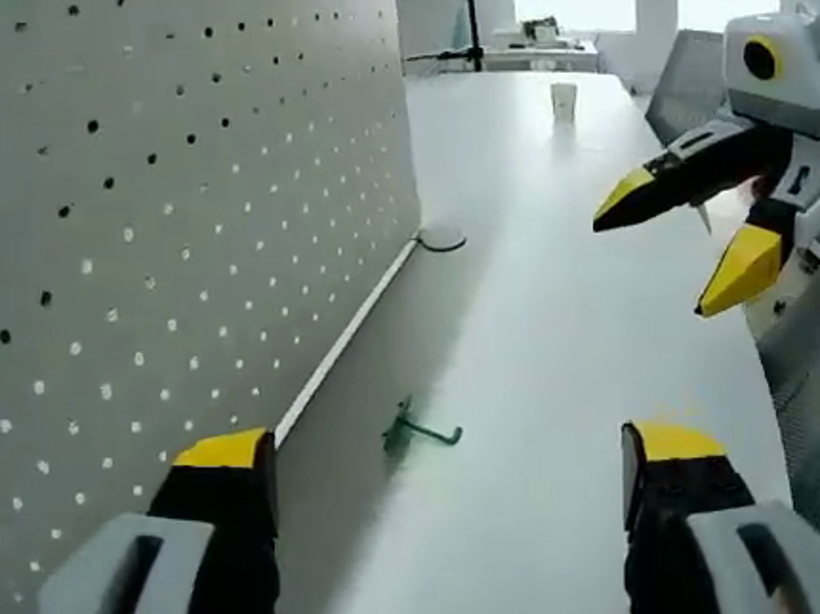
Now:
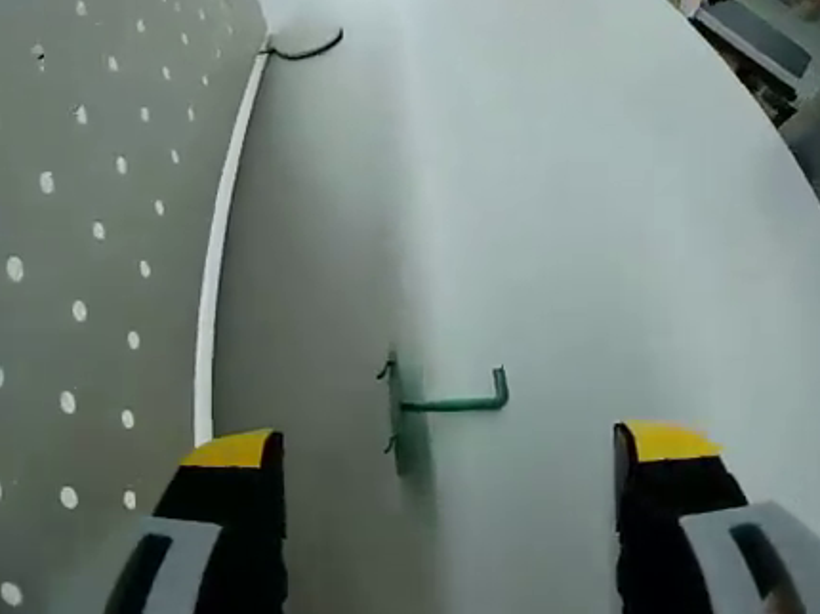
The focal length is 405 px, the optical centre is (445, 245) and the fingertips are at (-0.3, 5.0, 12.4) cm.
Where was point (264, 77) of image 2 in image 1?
[407, 259]
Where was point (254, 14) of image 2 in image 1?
[410, 198]
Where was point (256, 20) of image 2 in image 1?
[411, 204]
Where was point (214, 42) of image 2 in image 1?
[367, 211]
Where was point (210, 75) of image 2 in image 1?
[358, 237]
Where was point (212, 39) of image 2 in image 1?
[367, 207]
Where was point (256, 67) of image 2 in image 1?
[404, 250]
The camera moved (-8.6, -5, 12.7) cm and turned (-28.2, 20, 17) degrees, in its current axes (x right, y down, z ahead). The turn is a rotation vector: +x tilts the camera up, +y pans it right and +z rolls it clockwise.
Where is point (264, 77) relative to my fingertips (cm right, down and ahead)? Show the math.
Match in image 1: (407, 259)
Lens distortion: too large to triangulate
Estimated depth ≈ 23.6 cm
Right of the camera ≈ -12.3 cm
Down from the camera ≈ -11.3 cm
Offset = (right, down, depth) - fingertips = (-12.3, -11.3, 23.6) - (-0.3, 5.0, 12.4) = (-12.0, -16.3, 11.2) cm
Between the fingers? no
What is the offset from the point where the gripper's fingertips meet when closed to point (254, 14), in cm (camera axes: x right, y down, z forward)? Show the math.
Match in image 1: (410, 198)
Lens distortion: too large to triangulate
Estimated depth ≈ 22.3 cm
Right of the camera ≈ -13.2 cm
Down from the camera ≈ -16.0 cm
Offset = (right, down, depth) - fingertips = (-13.2, -16.0, 22.3) - (-0.3, 5.0, 12.4) = (-12.9, -21.0, 9.9) cm
Between the fingers? no
